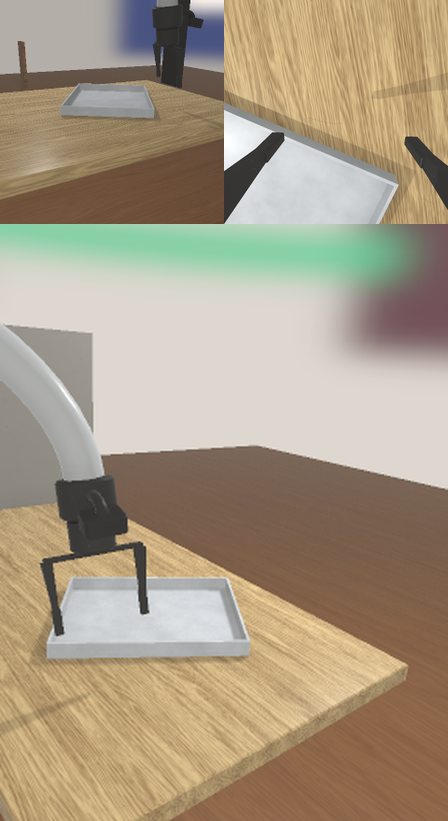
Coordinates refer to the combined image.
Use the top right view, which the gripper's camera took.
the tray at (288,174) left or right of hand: Left
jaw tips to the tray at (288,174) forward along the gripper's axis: 0.071 m
